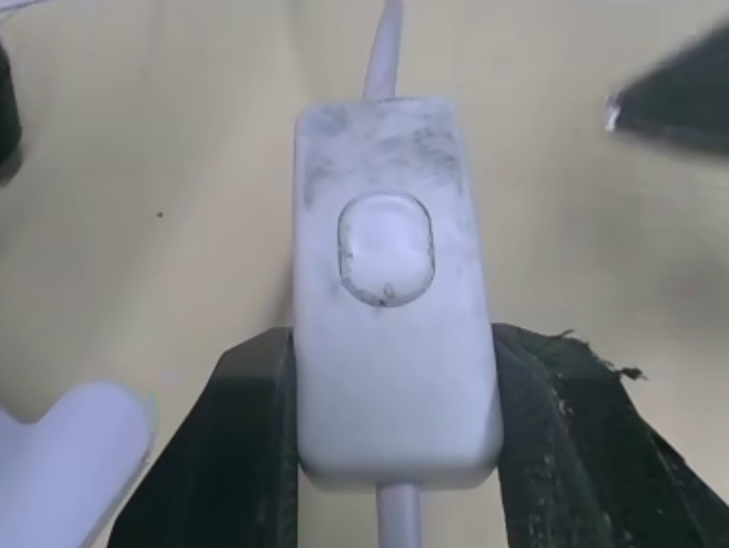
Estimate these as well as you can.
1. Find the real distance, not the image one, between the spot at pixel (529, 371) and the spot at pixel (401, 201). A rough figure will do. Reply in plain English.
They're about 3 cm apart.
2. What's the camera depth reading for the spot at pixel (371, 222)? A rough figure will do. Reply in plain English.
9 cm from the camera.
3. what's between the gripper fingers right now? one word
switch
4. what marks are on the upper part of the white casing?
dark grey smudges
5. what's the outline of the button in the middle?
rounded oblong
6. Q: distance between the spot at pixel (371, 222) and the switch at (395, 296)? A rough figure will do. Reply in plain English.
1 cm
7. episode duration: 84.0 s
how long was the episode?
The episode lasted 84.0 s.
